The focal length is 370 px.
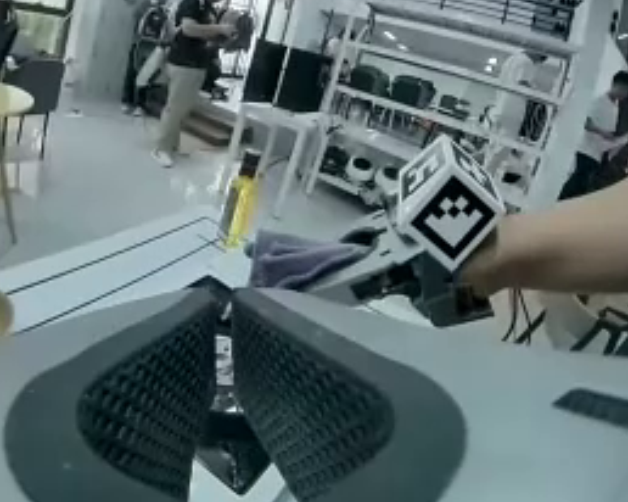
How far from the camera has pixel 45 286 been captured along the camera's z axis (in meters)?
0.485

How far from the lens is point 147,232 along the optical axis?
2.310ft

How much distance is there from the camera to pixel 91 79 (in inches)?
149.77

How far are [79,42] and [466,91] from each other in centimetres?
478.3

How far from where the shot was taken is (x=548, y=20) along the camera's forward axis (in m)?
6.482

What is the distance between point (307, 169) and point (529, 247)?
3574 mm

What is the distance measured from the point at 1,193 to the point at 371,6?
3.685 meters

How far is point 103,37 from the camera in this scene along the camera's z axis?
3.586 metres

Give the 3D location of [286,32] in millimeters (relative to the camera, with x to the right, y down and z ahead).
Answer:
(-345, -3623, 5478)

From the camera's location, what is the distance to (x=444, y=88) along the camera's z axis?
363.7 cm

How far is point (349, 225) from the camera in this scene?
335.7cm

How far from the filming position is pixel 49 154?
2.409 metres

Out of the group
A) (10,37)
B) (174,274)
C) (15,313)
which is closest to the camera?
(15,313)

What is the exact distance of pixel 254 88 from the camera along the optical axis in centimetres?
259.7

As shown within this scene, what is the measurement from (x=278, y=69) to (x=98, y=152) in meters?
1.774

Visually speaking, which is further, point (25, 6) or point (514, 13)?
point (514, 13)

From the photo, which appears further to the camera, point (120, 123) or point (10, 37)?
point (120, 123)

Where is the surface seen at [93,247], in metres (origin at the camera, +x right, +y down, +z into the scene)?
(-0.388, 0.015, 0.601)

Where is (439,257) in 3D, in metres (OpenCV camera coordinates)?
(0.103, 0.008, 0.320)

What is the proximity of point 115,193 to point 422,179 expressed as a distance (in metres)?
2.559

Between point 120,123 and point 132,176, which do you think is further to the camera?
point 120,123

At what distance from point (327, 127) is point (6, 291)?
9.545 feet

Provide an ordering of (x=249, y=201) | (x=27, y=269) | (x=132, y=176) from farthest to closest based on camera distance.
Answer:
1. (x=132, y=176)
2. (x=249, y=201)
3. (x=27, y=269)
